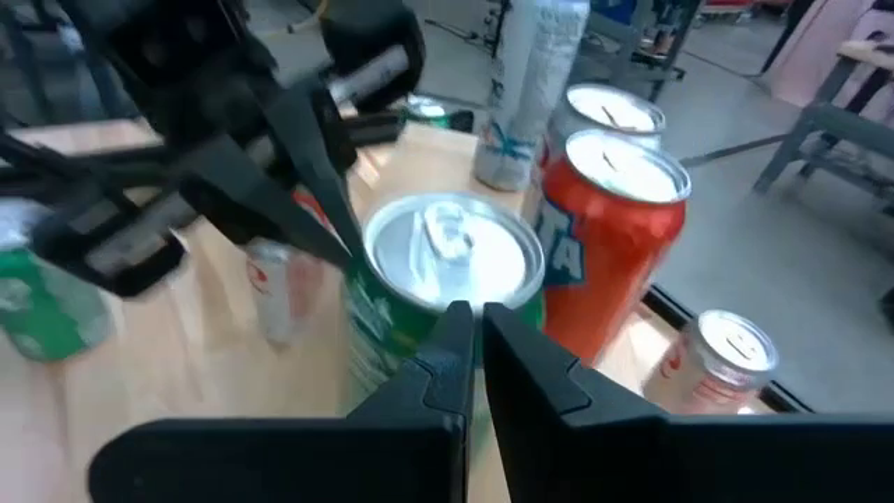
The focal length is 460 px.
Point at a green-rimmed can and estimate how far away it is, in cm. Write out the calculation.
Location: (454, 250)
Edge pixels: (348, 313), (535, 235)
Apparent size = √((535 - 348)² + (313 - 235)²) = 203 px
Real size ≈ 6.0 cm
Distance from the camera = focal length · real size / apparent size = 460 · 6.0 / 203 = 13.6 cm
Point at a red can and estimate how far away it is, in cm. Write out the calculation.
Location: (616, 183)
Edge pixels: (539, 206), (649, 272)
Apparent size = √((649 - 539)² + (272 - 206)²) = 128 px
Real size ≈ 5.5 cm
Distance from the camera = focal length · real size / apparent size = 460 · 5.5 / 128 = 19.8 cm
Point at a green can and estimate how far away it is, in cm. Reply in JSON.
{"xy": [53, 315], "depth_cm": 33.8}
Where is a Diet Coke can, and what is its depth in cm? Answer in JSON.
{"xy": [718, 363], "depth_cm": 32.0}
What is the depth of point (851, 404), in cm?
153.9
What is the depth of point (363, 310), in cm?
12.6
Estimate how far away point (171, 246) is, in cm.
21.2
